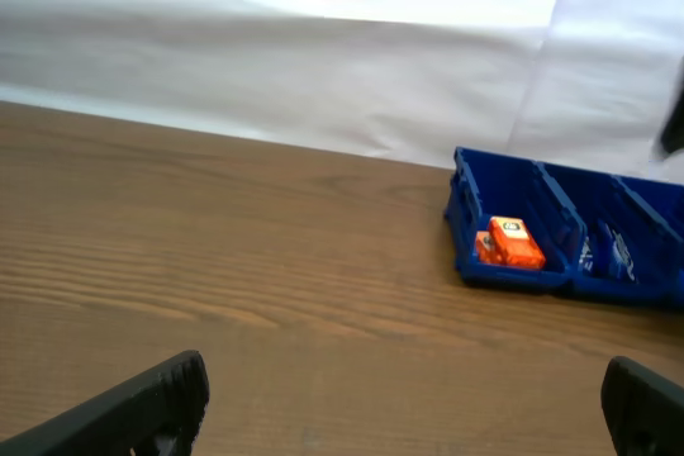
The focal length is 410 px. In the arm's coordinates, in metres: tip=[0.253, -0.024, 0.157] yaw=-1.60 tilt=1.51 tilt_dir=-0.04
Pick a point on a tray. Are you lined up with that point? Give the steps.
Tray: pixel (633, 285)
Where the gripper would land if lowered straight down: below the picture
Offset right in the picture: about 0.237 m
Offset up in the picture: about 0.254 m
Picture right, in the arm's axes = (cos(yaw), sin(yaw)) = (cos(-1.60), sin(-1.60)) = (-0.029, -1.000)
Picture up, in the arm's axes = (-sin(yaw), cos(yaw)) = (1.000, -0.029)
Move = offset right * picture right + offset up * picture up = 0.237 * (-0.029, -1.000) + 0.254 * (1.000, -0.029) = (0.247, -0.244) m
Goal = tip + move = (0.253, -0.024) + (0.247, -0.244) = (0.500, -0.268) m
Distance to move = sqrt(0.247^2 + (-0.244)^2) = 0.347 m
Lined up (within 0.02 m)? 0.347 >= 0.02, so no
